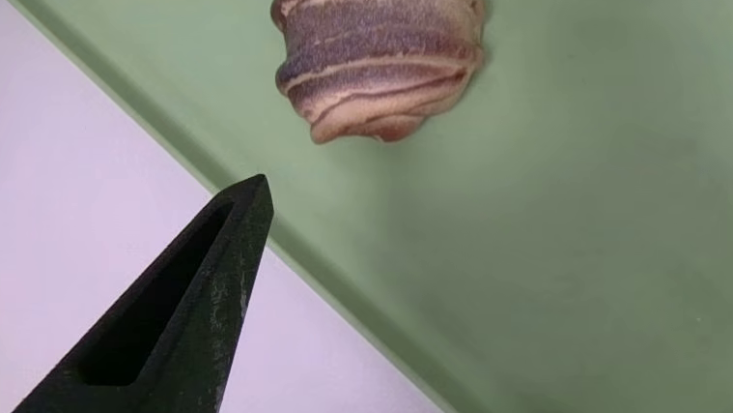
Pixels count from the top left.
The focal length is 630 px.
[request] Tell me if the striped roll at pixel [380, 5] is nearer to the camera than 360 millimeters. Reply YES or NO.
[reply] YES
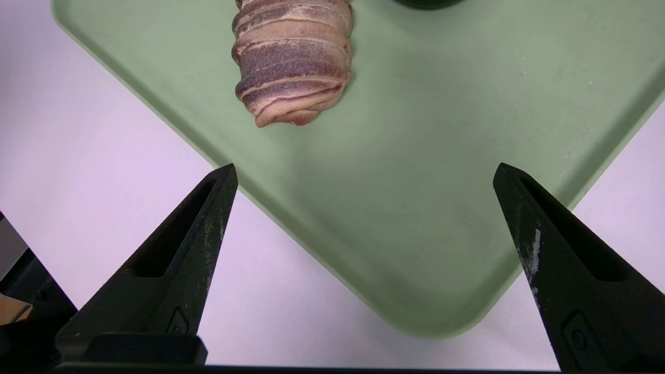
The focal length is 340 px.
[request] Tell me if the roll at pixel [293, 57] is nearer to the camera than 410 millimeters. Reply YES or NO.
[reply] YES
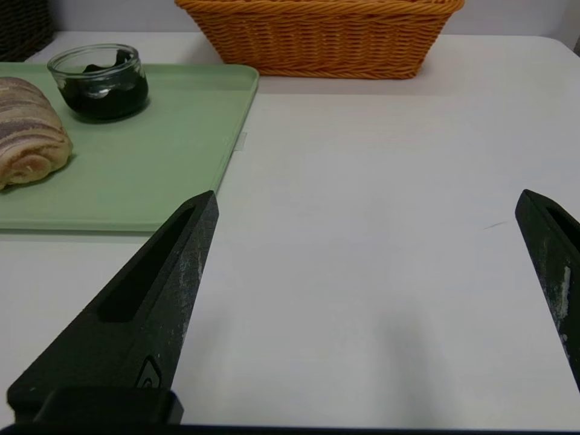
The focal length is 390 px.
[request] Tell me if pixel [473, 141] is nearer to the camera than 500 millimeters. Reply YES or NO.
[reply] YES
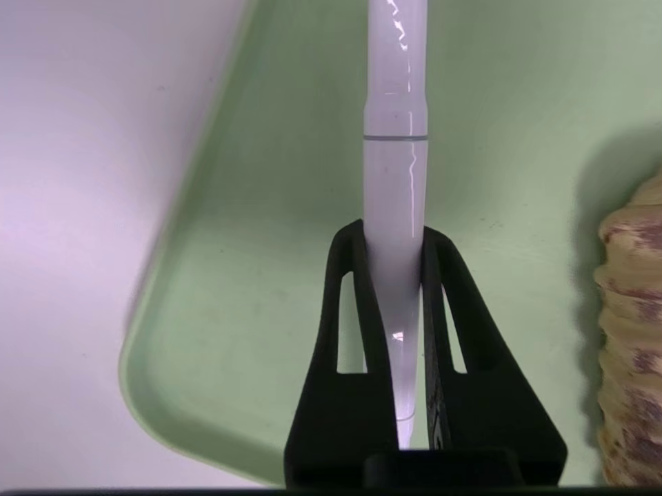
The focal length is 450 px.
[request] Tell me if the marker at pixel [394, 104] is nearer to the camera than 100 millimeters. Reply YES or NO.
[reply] NO
